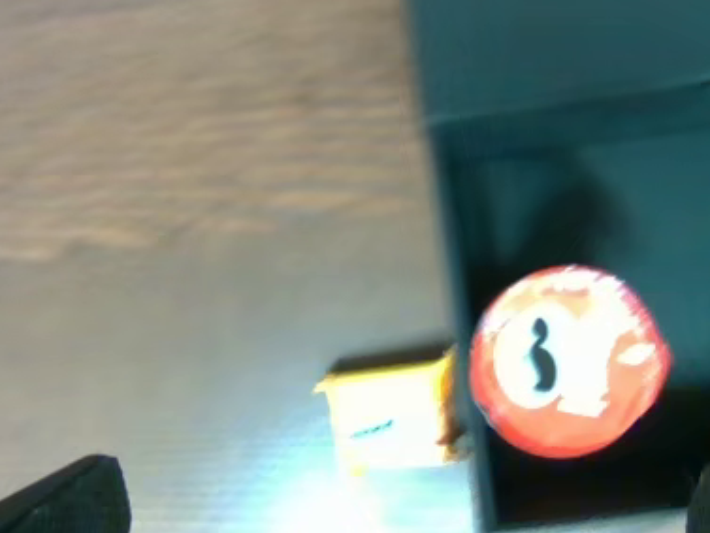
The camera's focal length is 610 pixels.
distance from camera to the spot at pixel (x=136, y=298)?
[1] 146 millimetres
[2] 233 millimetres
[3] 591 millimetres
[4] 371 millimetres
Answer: [4] 371 millimetres
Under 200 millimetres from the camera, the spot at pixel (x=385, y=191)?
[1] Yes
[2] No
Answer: [2] No
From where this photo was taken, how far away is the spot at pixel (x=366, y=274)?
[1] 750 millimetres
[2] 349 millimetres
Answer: [2] 349 millimetres
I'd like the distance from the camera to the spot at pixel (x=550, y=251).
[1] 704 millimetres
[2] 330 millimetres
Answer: [2] 330 millimetres
